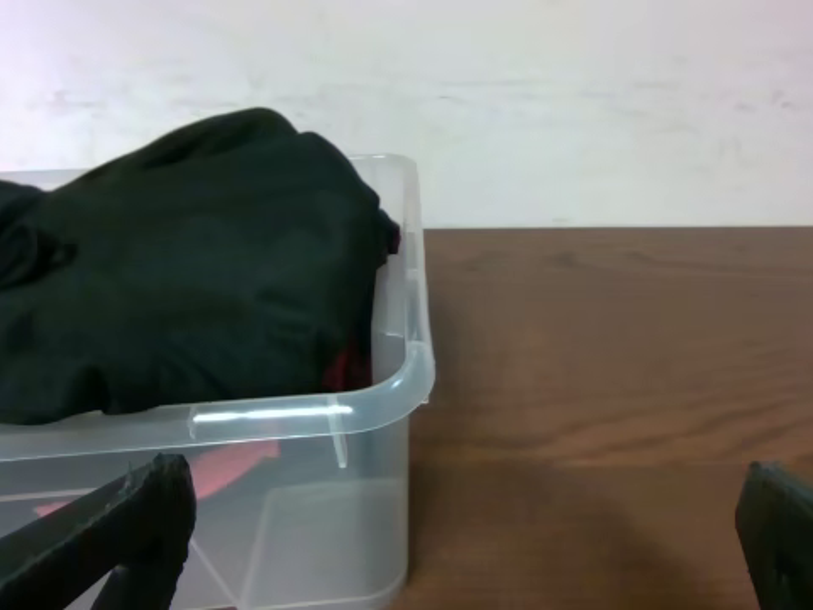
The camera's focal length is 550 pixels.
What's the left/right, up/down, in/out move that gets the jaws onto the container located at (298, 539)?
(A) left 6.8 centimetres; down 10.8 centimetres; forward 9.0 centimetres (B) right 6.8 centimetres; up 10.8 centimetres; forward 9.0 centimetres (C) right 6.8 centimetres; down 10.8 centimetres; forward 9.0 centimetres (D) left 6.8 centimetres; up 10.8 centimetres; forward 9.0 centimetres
A
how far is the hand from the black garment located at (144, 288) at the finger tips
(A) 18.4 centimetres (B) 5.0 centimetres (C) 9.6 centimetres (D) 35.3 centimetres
A
